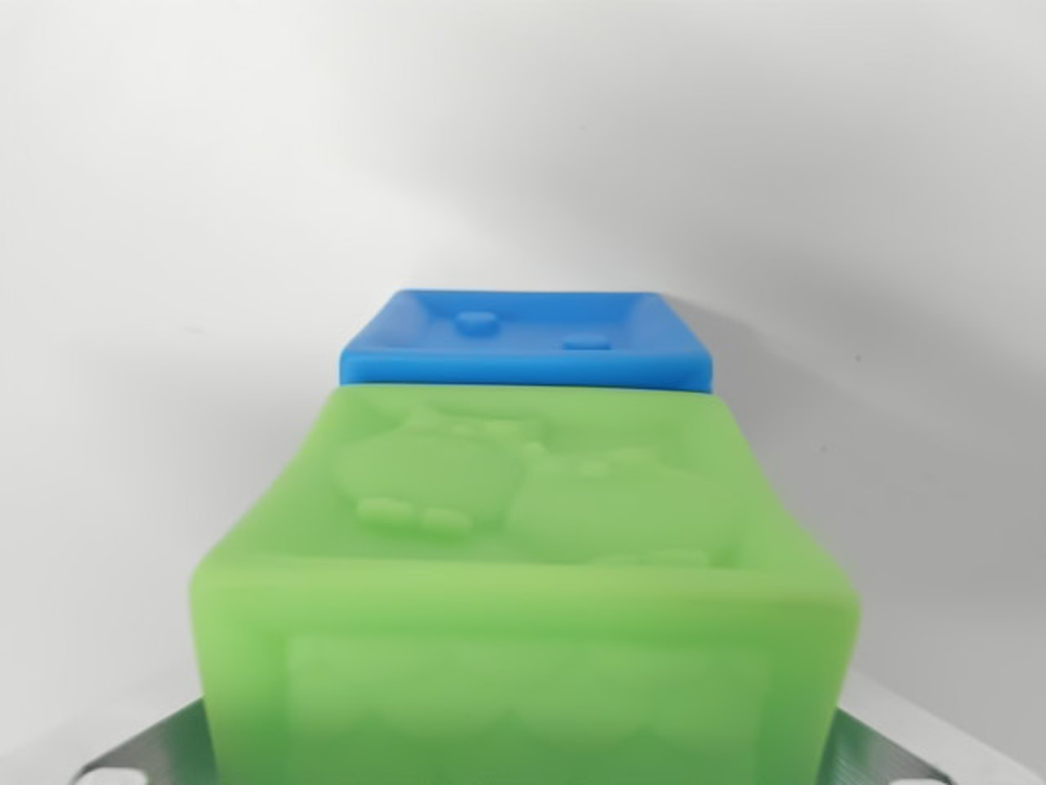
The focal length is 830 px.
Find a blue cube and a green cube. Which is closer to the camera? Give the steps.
Blue cube: pixel (567, 339), depth ≈ 12.4 cm
Green cube: pixel (487, 584), depth ≈ 7.0 cm
Compare the depths: 7.0 < 12.4
Closer to the camera: green cube
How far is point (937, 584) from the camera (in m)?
0.19
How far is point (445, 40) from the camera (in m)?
0.15
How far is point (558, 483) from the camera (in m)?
0.09
